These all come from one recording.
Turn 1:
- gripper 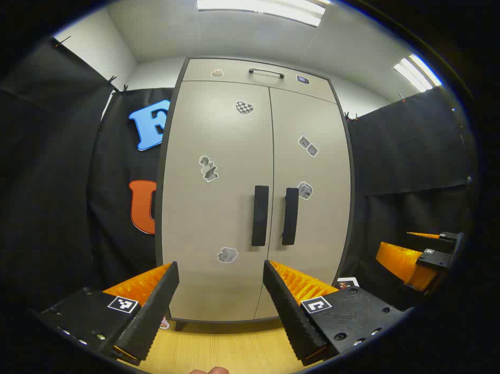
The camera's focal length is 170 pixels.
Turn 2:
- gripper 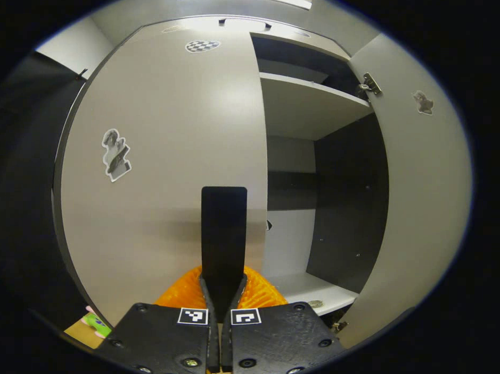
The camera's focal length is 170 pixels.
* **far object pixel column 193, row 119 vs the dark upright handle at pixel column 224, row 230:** pixel column 193, row 119
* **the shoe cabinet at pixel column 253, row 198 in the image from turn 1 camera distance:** 34.4 centimetres
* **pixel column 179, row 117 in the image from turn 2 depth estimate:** 14.6 centimetres
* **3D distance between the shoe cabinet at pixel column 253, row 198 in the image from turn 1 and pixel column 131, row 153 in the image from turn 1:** 73.9 centimetres
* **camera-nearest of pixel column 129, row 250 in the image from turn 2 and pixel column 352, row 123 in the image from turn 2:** pixel column 129, row 250 in the image from turn 2
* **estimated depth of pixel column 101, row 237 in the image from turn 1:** 55.9 centimetres
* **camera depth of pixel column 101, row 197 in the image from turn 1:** 57.9 centimetres
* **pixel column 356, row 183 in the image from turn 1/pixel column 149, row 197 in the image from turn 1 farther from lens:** pixel column 356, row 183 in the image from turn 1
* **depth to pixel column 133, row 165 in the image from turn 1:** 69.6 centimetres
